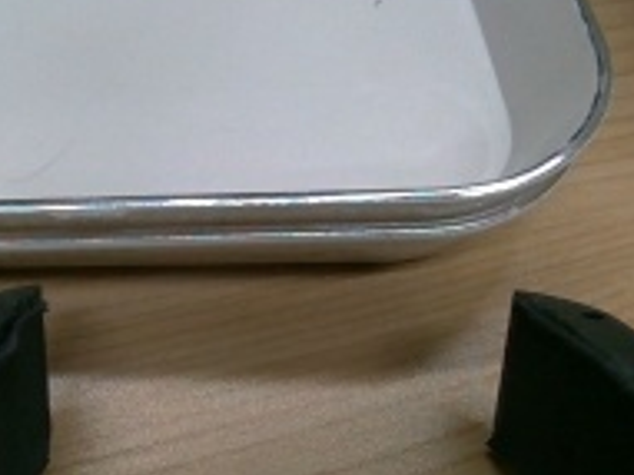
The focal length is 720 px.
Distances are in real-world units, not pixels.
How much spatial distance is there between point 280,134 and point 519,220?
44mm

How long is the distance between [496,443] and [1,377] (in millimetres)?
68

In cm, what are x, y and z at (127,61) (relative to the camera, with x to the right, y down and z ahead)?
(-3.6, -3.4, 13.7)

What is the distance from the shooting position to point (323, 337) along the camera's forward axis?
11.4 cm

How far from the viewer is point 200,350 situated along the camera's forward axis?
0.11 metres

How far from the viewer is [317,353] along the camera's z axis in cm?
11.2

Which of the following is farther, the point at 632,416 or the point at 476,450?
the point at 476,450

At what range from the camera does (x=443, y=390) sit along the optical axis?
0.11 metres

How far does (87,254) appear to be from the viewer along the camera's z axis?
9.8 cm

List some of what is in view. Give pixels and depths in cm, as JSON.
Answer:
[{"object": "white tray", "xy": [84, 224], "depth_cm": 9.0}]

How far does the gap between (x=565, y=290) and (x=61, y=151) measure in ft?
0.29

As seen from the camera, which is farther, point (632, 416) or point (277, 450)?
point (277, 450)

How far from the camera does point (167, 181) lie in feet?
0.40

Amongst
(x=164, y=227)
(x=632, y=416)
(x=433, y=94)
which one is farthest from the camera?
(x=433, y=94)

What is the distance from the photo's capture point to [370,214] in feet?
0.32

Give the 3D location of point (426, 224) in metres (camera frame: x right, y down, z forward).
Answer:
(0.014, -0.002, 0.102)

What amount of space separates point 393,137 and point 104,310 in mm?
59

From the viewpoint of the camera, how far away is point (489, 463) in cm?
10.6
